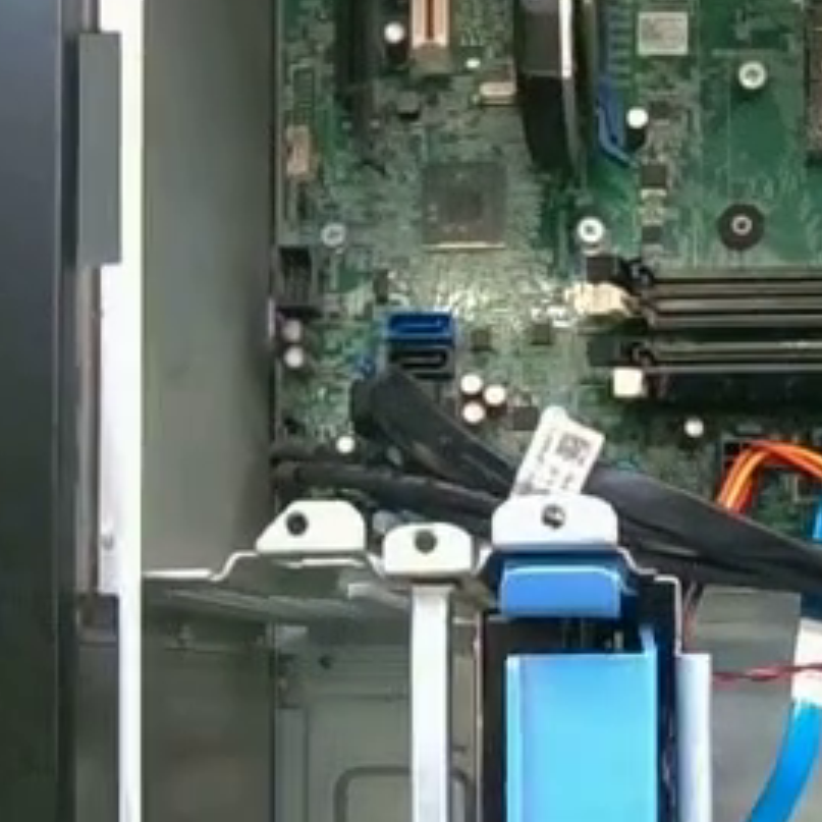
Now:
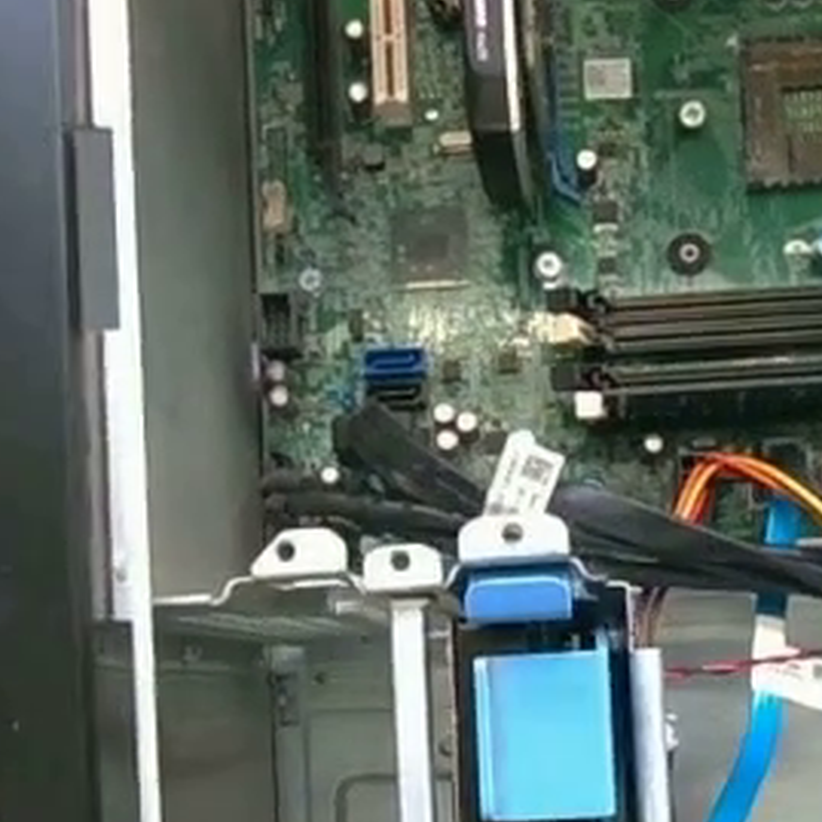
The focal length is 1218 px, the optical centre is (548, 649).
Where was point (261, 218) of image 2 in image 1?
[283, 164]
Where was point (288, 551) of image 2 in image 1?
[299, 525]
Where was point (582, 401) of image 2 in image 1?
[621, 378]
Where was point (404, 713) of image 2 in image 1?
[421, 707]
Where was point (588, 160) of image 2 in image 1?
[638, 119]
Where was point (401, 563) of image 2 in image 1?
[426, 545]
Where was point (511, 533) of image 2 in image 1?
[552, 518]
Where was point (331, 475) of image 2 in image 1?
[347, 444]
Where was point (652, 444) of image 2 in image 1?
[692, 428]
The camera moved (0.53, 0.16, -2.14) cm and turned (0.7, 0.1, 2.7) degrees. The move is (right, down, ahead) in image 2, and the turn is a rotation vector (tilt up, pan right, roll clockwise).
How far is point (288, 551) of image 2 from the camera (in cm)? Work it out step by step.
Match in image 1: (299, 525)
Lens distortion: small
Without the rotation = (299, 525) rotated by (-0.7, -0.1, -2.7) degrees = (292, 552)
Shift in x = 292 - 288 = 4 px, too small to triangulate
Estimated depth ~ 19.6 cm
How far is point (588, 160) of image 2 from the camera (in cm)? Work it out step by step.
Match in image 1: (638, 119)
Lens distortion: small
Without the rotation = (638, 119) rotated by (-0.7, -0.1, -2.7) degrees = (611, 133)
Shift in y = 133 - 160 = -27 px
Pixels from centre = 133 - 649 = -516 px
Depth = (focal length * move down - pixels from centre * move ahead) / shift = (1218 * 0.16 - (-516) * (-2.14)) / (-27) = (194.88 - 1104.24) / (-27) = -909.36 / (-27) = 33.7 cm
